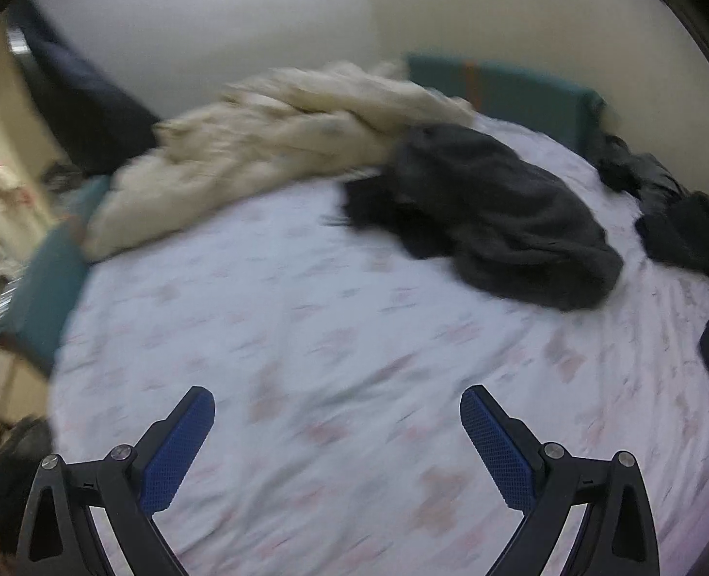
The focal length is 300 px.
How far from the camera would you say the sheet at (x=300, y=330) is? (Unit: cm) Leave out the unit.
39.4
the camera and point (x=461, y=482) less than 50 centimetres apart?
yes
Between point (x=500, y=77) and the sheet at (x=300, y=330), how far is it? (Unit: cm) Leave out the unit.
95.4
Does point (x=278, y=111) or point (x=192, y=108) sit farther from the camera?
point (x=192, y=108)
